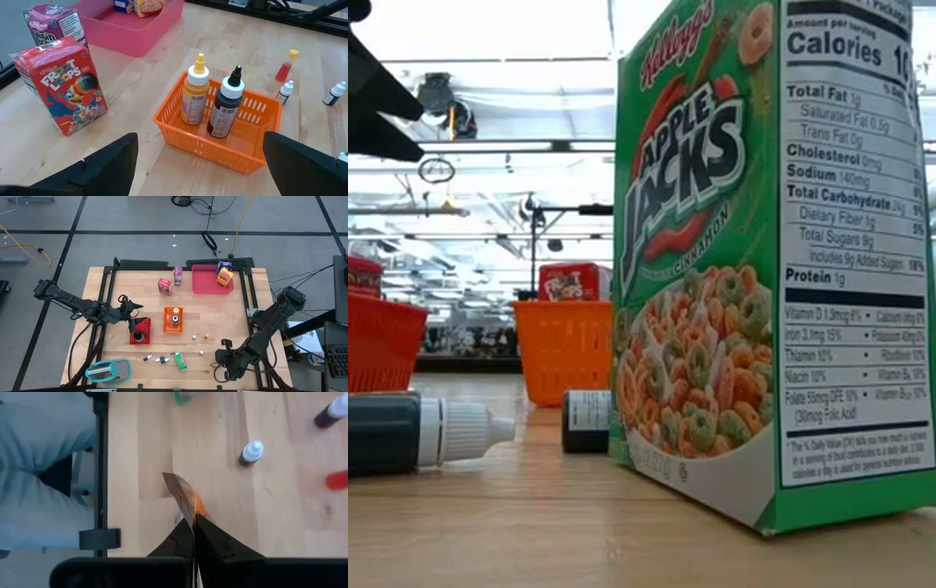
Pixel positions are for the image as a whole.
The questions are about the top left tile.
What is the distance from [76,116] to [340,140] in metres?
0.403

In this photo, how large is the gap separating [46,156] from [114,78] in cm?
17.6

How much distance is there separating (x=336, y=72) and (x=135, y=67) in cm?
42.5

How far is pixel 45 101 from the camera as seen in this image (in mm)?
267

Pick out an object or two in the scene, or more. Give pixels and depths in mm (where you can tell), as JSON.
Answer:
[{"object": "pink carton", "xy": [52, 24], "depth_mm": 316}, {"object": "red carton", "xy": [64, 85], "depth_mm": 274}, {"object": "orange bin", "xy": [214, 136]}]

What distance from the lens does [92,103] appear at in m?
0.319

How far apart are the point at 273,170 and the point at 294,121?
0.302 m

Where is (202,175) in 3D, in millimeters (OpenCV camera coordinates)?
(37, 102, 285)

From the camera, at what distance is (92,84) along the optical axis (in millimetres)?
303

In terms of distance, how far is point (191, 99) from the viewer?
0.972 feet

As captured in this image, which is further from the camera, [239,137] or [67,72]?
[239,137]

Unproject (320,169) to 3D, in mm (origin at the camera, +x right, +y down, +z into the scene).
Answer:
(47, 23, 67)

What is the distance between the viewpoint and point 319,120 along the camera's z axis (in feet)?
1.173

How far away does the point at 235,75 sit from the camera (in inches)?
10.03

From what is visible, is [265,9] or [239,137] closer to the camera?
[239,137]

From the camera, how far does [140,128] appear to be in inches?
13.12

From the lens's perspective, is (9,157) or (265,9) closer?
(9,157)

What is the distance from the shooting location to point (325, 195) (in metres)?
0.065
